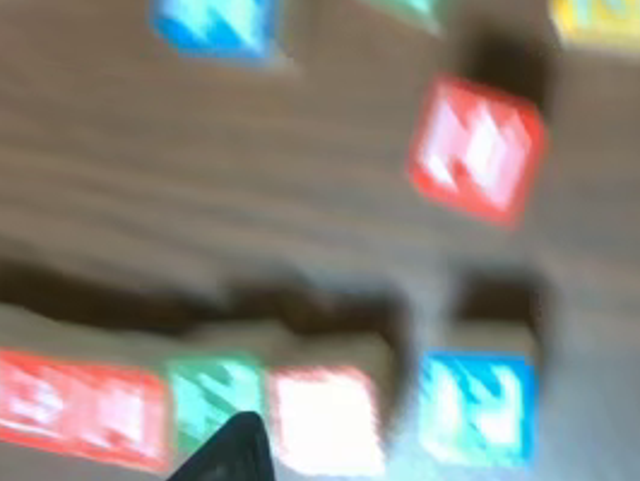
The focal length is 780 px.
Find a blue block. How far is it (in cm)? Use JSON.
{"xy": [477, 386], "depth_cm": 21.8}
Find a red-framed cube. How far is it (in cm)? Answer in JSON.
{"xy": [477, 155], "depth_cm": 21.2}
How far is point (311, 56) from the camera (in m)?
0.25
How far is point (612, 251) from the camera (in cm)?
24.0
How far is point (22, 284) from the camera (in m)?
0.27
